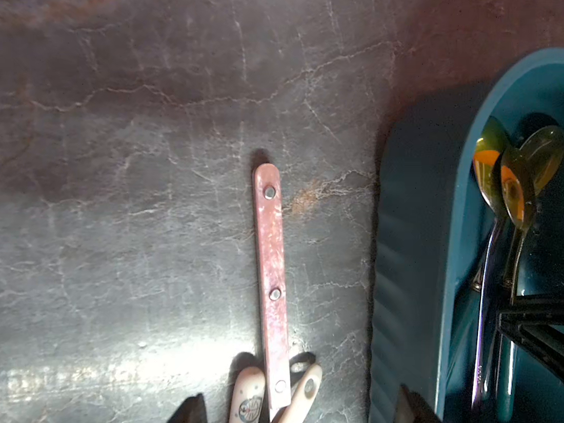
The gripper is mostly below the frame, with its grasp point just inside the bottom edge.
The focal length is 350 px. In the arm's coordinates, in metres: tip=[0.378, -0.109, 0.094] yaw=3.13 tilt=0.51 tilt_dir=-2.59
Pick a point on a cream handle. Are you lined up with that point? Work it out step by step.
Cream handle: pixel (290, 420)
Going straight down, the gripper lands at: (230, 295)
Error right in the picture ≈ 0.025 m
Error up in the picture ≈ -0.064 m
Picture right, in the arm's axes = (cos(yaw), sin(yaw)) = (cos(3.13), sin(3.13)) = (-1.000, 0.012)
Picture up, in the arm's axes = (-sin(yaw), cos(yaw)) = (-0.012, -1.000)
Move = error right × picture right + error up × picture up = 0.025 × (-1.000, 0.012) + (-0.064) × (-0.012, -1.000) = (-0.024, 0.064) m
Goal = tip + move = (0.378, -0.109) + (-0.024, 0.064) = (0.354, -0.045) m
Length of the move = √((-0.024)² + 0.064²) = 0.068 m
Lined up (within 0.02 m)? 0.068 ≥ 0.02, so no
